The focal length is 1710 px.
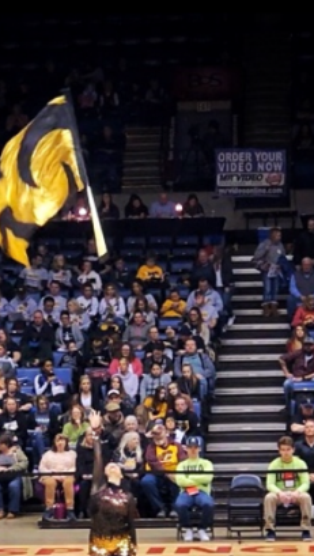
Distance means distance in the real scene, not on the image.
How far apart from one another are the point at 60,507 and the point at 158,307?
545 centimetres

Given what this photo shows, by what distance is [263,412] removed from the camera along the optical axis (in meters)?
23.4

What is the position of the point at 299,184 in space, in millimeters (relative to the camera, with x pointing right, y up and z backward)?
(2422, 1590, -29179)

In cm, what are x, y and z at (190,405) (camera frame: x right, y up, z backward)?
(43, -162, -2159)

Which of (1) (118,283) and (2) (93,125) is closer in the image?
(1) (118,283)

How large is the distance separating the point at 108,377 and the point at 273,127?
10.3 metres

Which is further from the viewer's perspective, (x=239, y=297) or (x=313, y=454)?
(x=239, y=297)

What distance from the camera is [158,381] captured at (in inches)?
885

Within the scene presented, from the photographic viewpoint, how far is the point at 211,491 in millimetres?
20910

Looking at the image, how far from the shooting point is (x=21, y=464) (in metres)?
21.2

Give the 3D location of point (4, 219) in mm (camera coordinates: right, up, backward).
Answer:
(-1978, 760, -22203)

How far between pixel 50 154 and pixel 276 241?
479 centimetres

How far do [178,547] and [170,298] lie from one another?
6531 millimetres

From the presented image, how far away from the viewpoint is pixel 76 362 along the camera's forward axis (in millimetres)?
23731

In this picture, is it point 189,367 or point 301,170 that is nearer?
point 189,367

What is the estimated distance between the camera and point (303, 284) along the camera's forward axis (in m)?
25.4

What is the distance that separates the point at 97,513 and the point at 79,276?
12.4m

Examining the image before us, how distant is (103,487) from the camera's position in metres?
13.9

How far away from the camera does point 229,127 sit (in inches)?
1269

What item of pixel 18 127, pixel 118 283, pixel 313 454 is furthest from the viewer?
pixel 18 127

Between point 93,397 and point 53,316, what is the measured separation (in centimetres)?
266

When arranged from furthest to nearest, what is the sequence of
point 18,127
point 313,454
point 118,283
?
point 18,127
point 118,283
point 313,454

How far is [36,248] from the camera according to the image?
27057 mm
